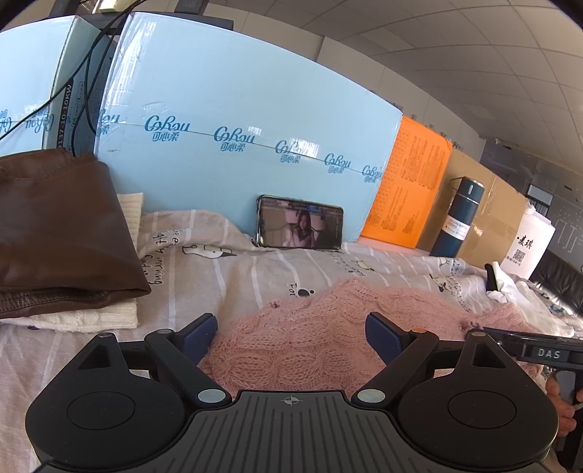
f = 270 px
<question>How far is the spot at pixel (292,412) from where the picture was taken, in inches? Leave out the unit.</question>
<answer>2.2</answer>
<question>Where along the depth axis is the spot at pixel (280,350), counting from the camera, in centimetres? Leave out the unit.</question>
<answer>18.5</answer>
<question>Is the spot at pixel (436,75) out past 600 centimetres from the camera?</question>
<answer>No</answer>
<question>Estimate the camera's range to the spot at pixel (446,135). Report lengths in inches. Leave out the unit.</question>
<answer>179.1</answer>
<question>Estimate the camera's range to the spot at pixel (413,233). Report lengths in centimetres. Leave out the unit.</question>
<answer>62.2</answer>
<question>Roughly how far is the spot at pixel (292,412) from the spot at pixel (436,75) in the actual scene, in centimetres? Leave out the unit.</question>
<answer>469.2</answer>
